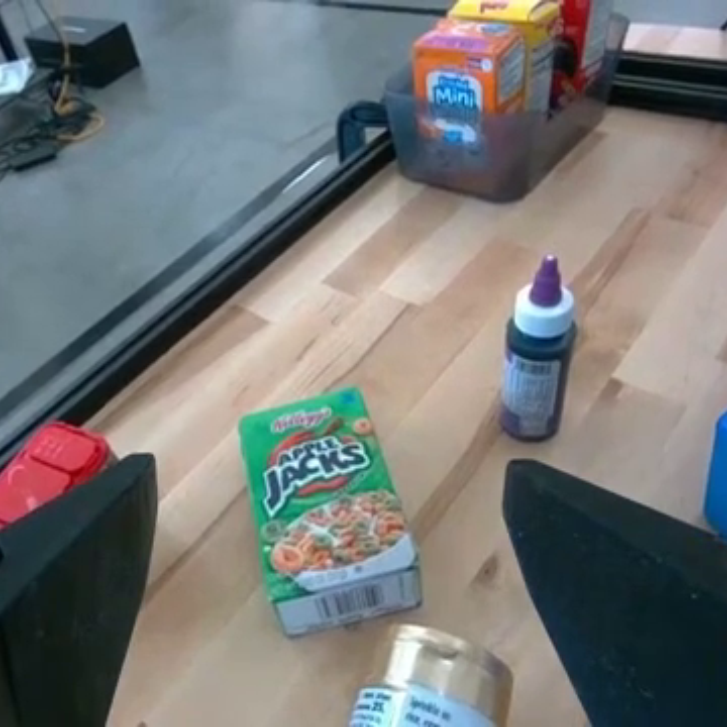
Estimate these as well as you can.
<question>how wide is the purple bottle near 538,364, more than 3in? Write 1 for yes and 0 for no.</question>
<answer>0</answer>
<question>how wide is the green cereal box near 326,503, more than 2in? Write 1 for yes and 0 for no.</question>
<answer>1</answer>
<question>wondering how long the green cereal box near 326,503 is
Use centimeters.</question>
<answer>12.4cm</answer>
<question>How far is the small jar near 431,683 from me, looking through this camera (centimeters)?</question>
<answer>24.8cm</answer>
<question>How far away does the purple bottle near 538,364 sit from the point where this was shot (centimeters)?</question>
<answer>33.5cm</answer>
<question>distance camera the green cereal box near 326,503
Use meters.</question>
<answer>0.330m</answer>
